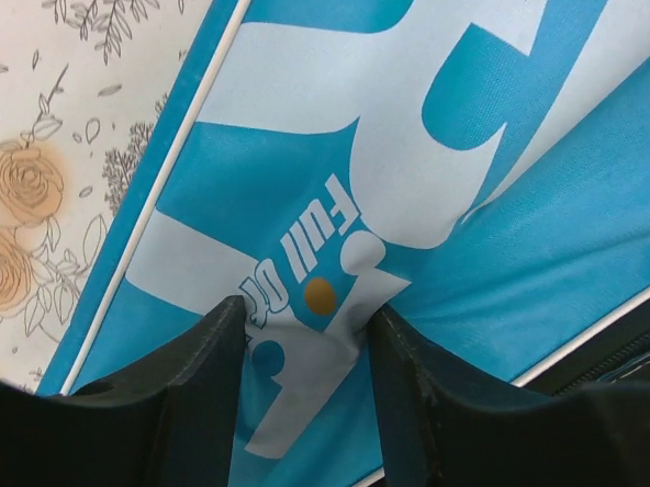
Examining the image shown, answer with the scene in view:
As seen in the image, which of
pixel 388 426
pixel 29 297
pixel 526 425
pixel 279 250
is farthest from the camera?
pixel 29 297

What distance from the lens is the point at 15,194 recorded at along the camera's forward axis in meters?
0.152

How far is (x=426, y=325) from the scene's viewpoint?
136 millimetres

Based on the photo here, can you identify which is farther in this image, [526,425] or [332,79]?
[332,79]

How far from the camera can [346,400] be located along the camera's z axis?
5.79 inches

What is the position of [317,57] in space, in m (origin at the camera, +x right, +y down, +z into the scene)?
(-0.002, -0.050, 0.116)

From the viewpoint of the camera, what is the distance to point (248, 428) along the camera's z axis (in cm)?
15.1

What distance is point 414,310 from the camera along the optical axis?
134mm

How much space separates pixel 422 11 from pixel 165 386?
0.340 feet

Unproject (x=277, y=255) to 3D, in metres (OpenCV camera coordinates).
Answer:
(-0.015, 0.004, 0.133)

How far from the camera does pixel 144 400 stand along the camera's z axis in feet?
0.201

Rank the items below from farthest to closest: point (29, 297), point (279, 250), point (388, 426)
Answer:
point (29, 297) > point (279, 250) > point (388, 426)

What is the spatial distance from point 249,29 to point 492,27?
2.45 inches

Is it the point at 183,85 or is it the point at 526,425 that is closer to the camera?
the point at 526,425

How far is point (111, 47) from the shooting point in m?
0.136

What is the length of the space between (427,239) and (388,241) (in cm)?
1.1

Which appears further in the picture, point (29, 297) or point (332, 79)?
point (29, 297)

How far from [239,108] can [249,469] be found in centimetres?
12.8

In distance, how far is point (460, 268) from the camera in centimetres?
12.9

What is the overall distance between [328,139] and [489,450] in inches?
3.57

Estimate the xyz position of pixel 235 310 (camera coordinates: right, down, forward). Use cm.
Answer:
(-2.7, 2.1, 13.0)

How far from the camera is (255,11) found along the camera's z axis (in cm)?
11.7

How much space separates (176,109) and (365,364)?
100 mm
